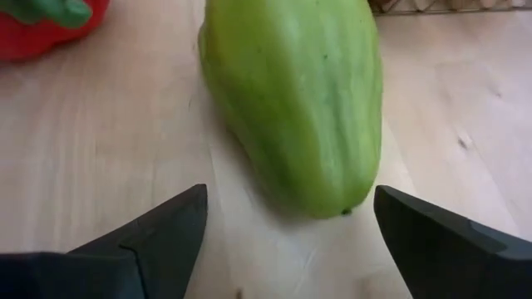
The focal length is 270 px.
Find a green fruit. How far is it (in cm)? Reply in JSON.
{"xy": [291, 57], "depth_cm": 8.4}
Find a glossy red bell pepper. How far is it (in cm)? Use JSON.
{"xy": [41, 23], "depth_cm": 11.0}
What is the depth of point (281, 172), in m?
0.10
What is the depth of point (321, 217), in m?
0.10
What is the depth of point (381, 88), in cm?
10.5
